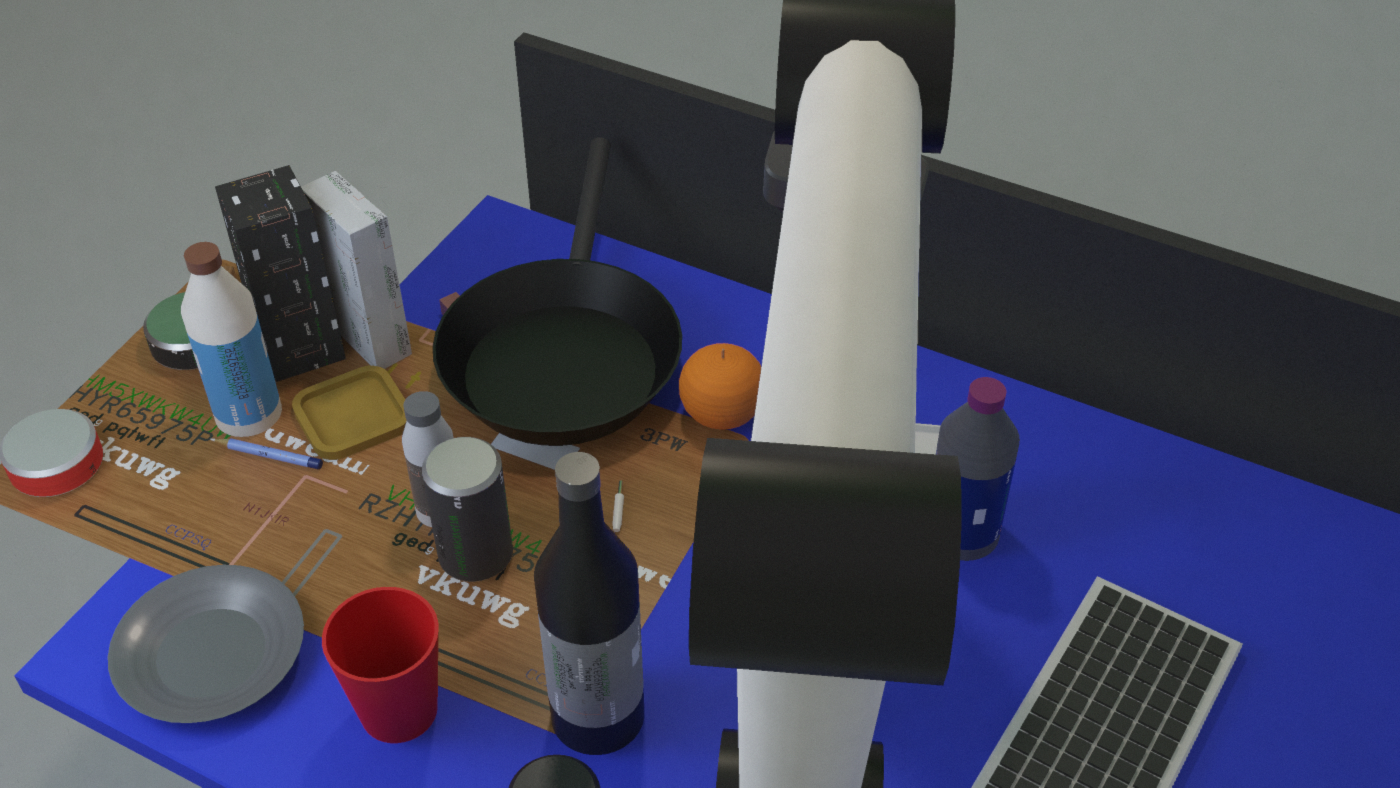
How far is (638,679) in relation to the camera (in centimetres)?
123.8

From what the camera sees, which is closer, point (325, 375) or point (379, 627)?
point (379, 627)

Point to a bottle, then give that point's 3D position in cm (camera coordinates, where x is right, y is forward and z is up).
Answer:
[981,463], at (23.2, 131.8, -5.7)

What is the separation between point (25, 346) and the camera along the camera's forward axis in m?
2.73

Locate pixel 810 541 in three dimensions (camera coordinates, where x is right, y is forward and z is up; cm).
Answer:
(4.4, 64.1, -5.9)

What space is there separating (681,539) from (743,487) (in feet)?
2.56

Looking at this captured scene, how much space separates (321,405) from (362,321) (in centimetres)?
9.0

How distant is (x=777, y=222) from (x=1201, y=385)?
468mm

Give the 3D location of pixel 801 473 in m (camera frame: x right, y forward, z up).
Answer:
(0.042, 0.658, -0.033)

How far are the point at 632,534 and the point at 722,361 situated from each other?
0.594 ft

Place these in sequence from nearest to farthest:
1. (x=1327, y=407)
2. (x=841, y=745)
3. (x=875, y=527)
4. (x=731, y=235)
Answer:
(x=875, y=527) < (x=841, y=745) < (x=1327, y=407) < (x=731, y=235)

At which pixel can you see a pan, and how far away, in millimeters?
(560,340), 1597 millimeters

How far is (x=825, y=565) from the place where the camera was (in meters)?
0.64

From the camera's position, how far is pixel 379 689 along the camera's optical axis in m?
1.21

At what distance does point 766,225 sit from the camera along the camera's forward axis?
1725 mm

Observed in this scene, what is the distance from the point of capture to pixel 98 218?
296.2 centimetres

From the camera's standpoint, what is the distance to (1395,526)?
1.44 meters

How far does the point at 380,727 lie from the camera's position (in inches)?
49.55

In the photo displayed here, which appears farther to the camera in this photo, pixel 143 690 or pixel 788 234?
pixel 143 690
